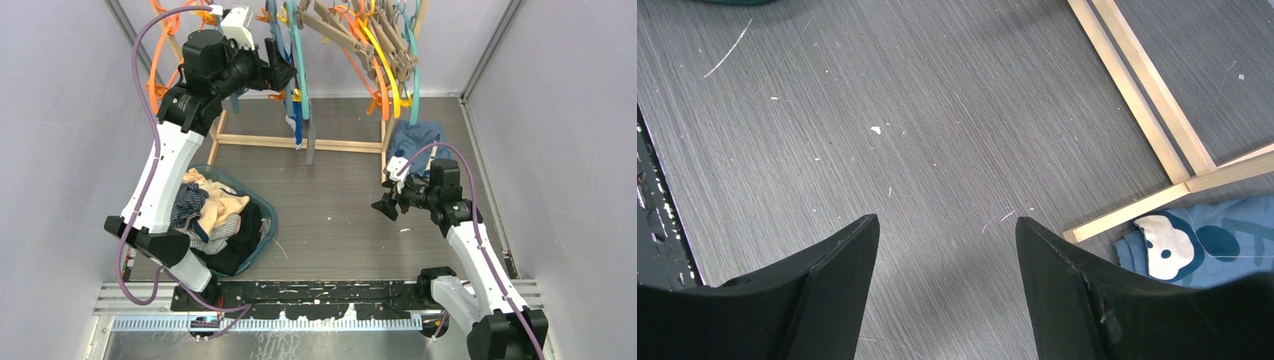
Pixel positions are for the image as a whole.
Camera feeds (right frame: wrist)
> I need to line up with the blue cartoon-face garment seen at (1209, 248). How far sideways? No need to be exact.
Right by 229 mm.
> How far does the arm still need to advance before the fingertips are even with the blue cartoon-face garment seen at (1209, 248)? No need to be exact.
55 mm.
